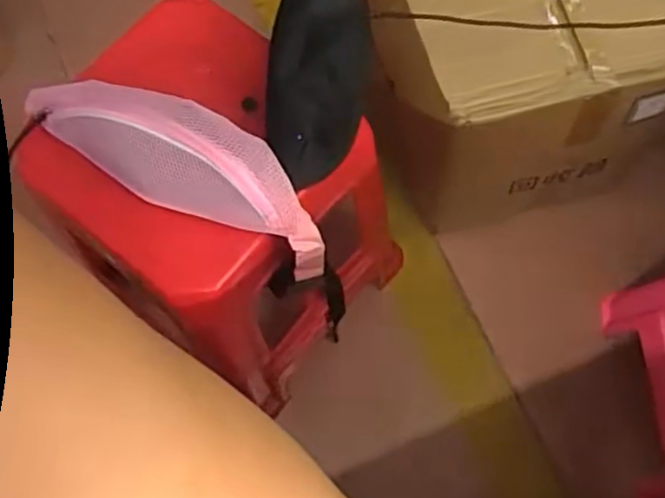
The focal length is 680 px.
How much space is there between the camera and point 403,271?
1.269 metres

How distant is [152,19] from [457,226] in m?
0.641

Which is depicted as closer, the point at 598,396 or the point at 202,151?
the point at 202,151

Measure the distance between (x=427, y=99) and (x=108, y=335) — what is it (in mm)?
733

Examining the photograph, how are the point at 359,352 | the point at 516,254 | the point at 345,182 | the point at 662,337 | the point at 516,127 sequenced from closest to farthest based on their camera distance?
the point at 345,182 → the point at 662,337 → the point at 516,127 → the point at 516,254 → the point at 359,352

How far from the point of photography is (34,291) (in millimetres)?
198

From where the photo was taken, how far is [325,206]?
0.773 meters

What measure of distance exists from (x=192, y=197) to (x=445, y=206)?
625 millimetres

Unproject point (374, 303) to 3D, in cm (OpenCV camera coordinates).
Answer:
(8.1, 10.4, 130.3)

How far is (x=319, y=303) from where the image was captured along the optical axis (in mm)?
971

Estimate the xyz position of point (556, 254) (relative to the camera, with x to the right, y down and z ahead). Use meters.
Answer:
(0.394, 0.010, 1.193)

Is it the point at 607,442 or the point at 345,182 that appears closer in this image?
the point at 345,182

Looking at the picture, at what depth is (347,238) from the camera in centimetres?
93.9

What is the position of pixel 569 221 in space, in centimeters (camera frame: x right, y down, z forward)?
(41.1, -4.8, 118.1)

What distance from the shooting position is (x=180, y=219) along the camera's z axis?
690mm

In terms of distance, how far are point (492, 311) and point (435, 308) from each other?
0.105m

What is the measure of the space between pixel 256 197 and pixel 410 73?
0.331 m

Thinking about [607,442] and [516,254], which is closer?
[607,442]

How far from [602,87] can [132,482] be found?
2.675 feet

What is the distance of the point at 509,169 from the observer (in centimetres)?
112.7

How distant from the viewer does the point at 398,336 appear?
1.301m

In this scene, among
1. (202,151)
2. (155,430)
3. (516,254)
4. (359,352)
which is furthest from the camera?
(359,352)

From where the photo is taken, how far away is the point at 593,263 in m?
1.186
